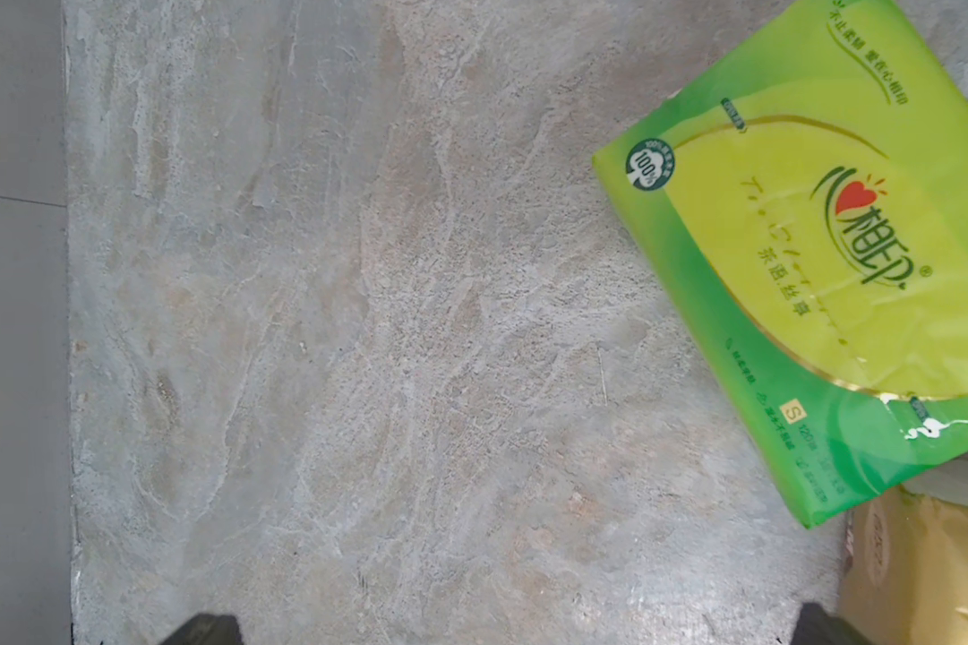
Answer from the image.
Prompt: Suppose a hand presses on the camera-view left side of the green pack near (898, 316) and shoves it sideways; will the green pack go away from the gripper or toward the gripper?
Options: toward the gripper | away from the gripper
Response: away from the gripper

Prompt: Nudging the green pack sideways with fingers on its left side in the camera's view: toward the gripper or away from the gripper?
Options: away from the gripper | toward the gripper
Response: away from the gripper

